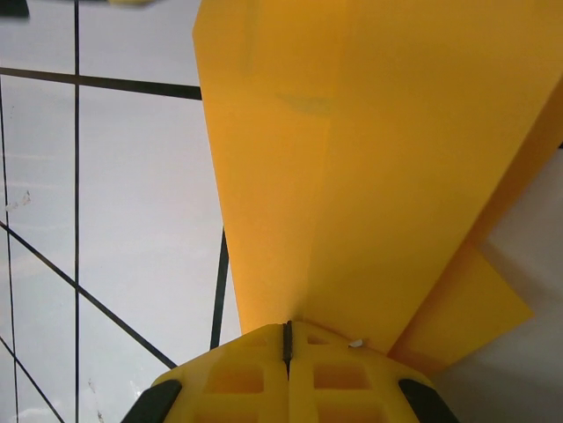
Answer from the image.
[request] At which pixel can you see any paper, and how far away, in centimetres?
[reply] (378, 176), 7.1 centimetres
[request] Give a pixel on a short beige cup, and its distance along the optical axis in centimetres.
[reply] I don't see a short beige cup.
